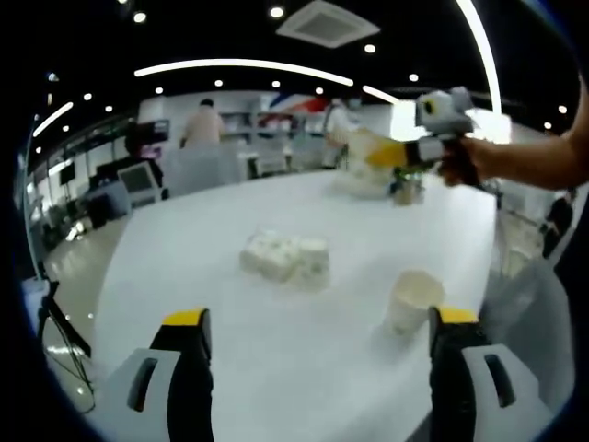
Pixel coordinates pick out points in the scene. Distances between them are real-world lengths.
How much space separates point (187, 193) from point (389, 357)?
1.116 metres

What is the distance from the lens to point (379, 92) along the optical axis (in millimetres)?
4543

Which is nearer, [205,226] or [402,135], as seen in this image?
[205,226]

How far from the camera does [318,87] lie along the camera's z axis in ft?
17.508

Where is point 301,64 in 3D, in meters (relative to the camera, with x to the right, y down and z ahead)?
(-0.300, -3.807, 3.459)

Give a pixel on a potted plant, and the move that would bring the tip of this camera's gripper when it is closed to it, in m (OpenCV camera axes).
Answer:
[401,181], offset (0.393, -0.249, 0.674)

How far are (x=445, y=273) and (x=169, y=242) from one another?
736mm

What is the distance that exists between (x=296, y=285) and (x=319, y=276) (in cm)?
5.0

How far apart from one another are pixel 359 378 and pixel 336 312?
0.122m

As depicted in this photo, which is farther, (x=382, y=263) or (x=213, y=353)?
(x=382, y=263)

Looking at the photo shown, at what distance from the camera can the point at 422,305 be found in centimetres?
18.9

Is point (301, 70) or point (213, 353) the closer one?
point (213, 353)

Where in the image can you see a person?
(203,123)

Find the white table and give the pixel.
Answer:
(175, 267)

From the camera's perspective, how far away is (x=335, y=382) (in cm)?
18.4

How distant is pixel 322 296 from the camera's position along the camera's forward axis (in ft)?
1.084

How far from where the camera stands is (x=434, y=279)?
22.8 centimetres

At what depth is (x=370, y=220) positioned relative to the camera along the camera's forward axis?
2.081ft

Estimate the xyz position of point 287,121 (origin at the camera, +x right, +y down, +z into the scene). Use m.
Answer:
(-0.781, -3.107, 5.167)

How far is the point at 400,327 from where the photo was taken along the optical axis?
8.55 inches
